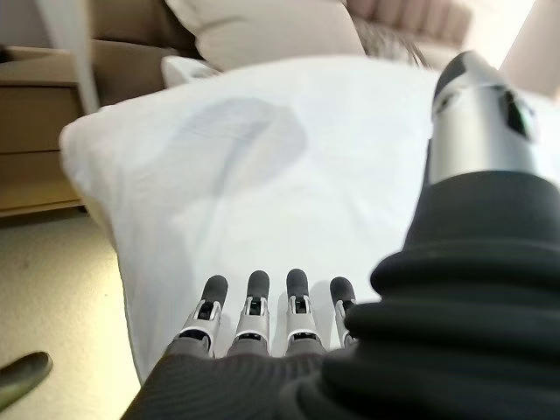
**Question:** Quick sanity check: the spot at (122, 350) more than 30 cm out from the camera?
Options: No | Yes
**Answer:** Yes

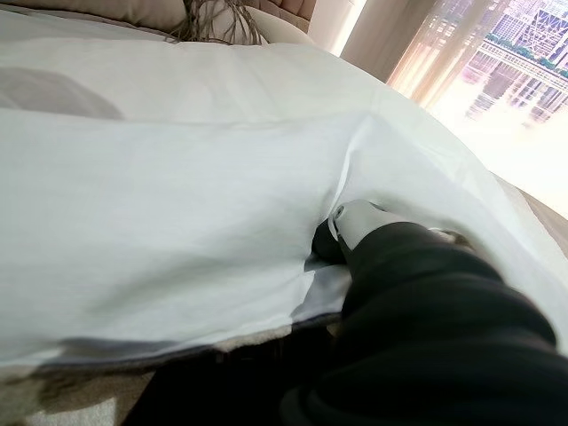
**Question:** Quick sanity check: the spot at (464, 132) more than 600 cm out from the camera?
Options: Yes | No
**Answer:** No

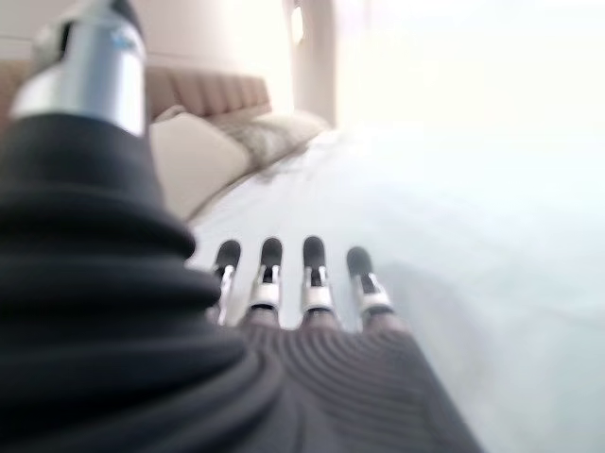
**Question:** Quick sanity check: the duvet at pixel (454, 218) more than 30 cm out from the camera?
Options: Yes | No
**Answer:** Yes

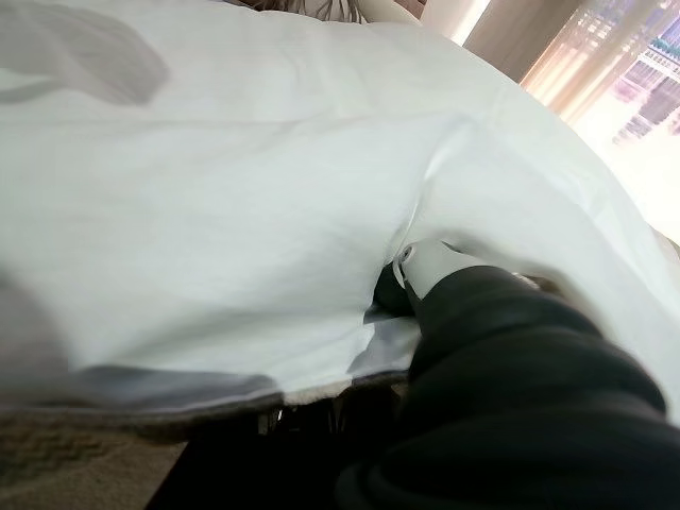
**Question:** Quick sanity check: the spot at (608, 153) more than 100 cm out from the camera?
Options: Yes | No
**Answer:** Yes

